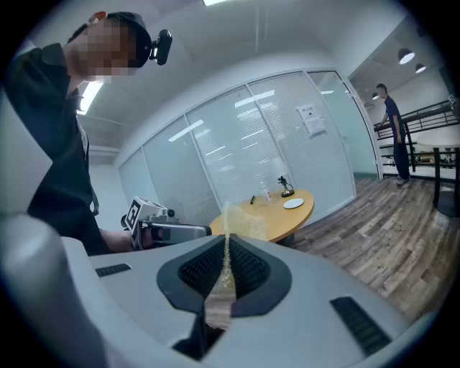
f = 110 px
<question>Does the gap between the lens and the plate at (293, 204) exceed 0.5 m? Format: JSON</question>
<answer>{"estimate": true}</answer>
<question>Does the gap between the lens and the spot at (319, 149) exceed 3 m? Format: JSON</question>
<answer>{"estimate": false}</answer>
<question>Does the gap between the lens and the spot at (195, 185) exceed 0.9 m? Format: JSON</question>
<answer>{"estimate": true}</answer>
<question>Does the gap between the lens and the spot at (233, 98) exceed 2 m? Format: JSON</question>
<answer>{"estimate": false}</answer>
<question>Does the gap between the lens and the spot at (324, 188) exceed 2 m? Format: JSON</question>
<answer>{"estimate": false}</answer>
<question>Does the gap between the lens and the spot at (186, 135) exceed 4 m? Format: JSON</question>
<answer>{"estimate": false}</answer>
